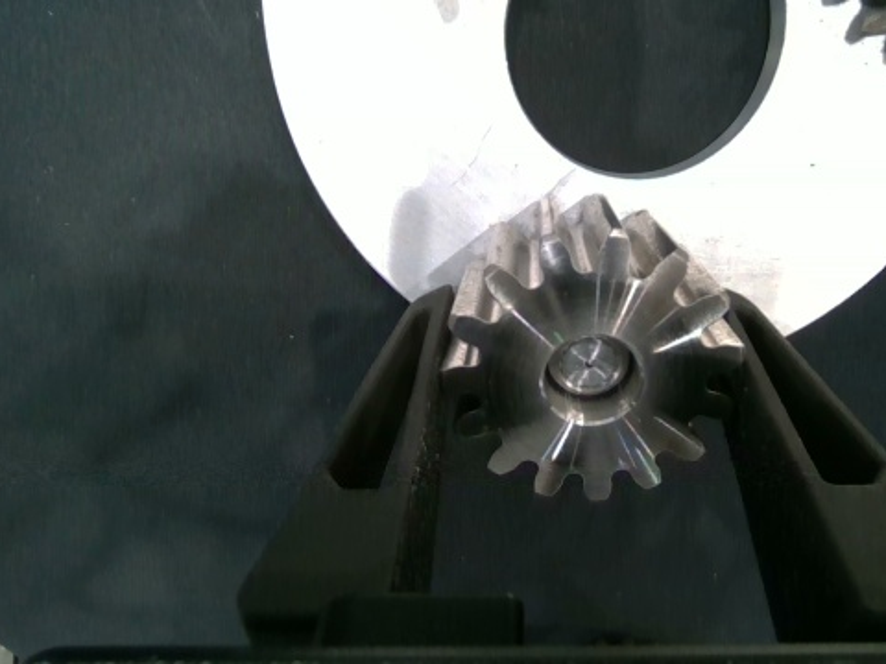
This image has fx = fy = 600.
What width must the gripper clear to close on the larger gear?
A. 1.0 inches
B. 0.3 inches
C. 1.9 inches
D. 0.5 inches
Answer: C
